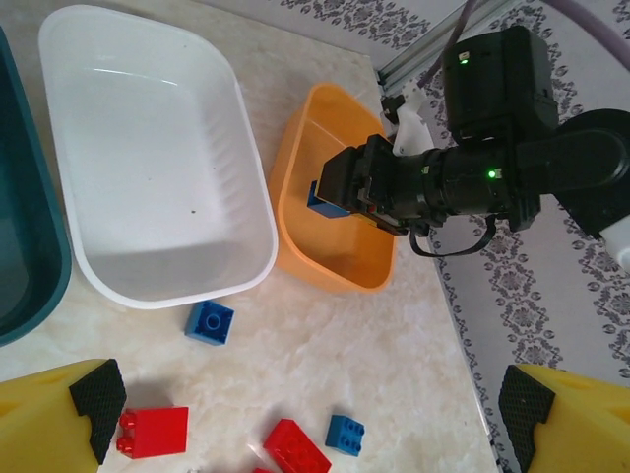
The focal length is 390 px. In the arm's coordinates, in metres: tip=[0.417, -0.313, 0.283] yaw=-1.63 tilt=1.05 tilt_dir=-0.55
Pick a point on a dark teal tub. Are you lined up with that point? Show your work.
Dark teal tub: at (35, 261)
Spot straight below the gripper: (77, 397)
Offset right in the image ~ -0.050 m
Offset up in the image ~ 0.088 m
Image right, in the arm's axes = (cos(yaw), sin(yaw)) = (cos(-1.63), sin(-1.63)) = (-0.059, -0.998)
Image up, in the arm's axes = (-sin(yaw), cos(yaw)) = (0.998, -0.059)
Move = offset right * image right + offset up * image up = -0.050 * (-0.059, -0.998) + 0.088 * (0.998, -0.059) = (0.091, 0.045) m
Target = tip + move = (0.417, -0.313) + (0.091, 0.045) = (0.508, -0.268) m
Length of the move = sqrt(0.091**2 + 0.045**2) = 0.102 m
Lined up (within 0.02 m)? 0.102 >= 0.02, so no
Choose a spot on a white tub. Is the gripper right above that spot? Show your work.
White tub: at (169, 209)
Spot straight below the gripper: (77, 397)
Offset right in the image ~ 0.039 m
Offset up in the image ~ 0.165 m
Image right, in the arm's axes = (cos(yaw), sin(yaw)) = (cos(-1.63), sin(-1.63)) = (-0.059, -0.998)
Image up, in the arm's axes = (-sin(yaw), cos(yaw)) = (0.998, -0.059)
Move = offset right * image right + offset up * image up = 0.039 * (-0.059, -0.998) + 0.165 * (0.998, -0.059) = (0.162, -0.049) m
Target = tip + move = (0.417, -0.313) + (0.162, -0.049) = (0.579, -0.362) m
Length of the move = sqrt(0.162**2 + (-0.049)**2) = 0.169 m
Lined up (within 0.02 m)? 0.169 >= 0.02, so no
